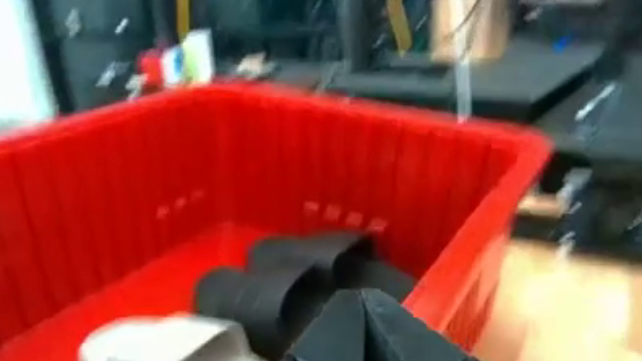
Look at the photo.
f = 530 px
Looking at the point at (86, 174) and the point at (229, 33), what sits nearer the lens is the point at (86, 174).
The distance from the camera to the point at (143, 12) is 417.0 cm.
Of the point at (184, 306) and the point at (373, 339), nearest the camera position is the point at (373, 339).
